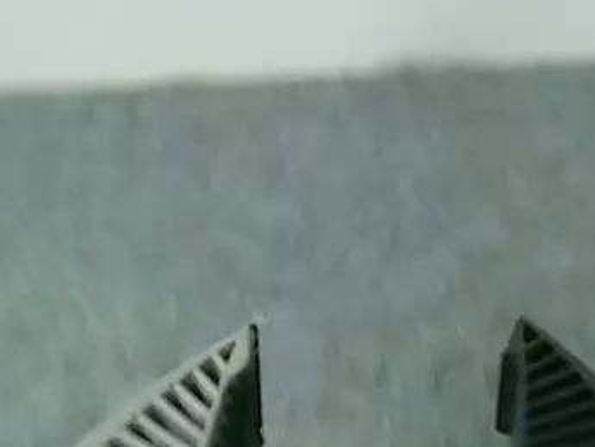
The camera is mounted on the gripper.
<question>Camera-to-spot at pixel x=378, y=285 range (cm)? No need to be exact. Don't use digits.</question>
<answer>Thirty-six centimetres.</answer>
<question>what depth is the spot at pixel x=523, y=371 at
In cm, please. No need to be exact. Don't use digits.</question>
<answer>Eleven centimetres.</answer>
<question>depth check: the spot at pixel x=62, y=344 vs the spot at pixel x=71, y=137, which is farther</question>
<answer>The spot at pixel x=71, y=137.</answer>
<question>am i right that the spot at pixel x=225, y=295 is further from camera than the spot at pixel x=564, y=442
Answer yes or no.</question>
<answer>Yes.</answer>
<question>Is the spot at pixel x=385, y=263 more distant from the camera than 28 centimetres? Answer yes or no.</question>
<answer>Yes.</answer>
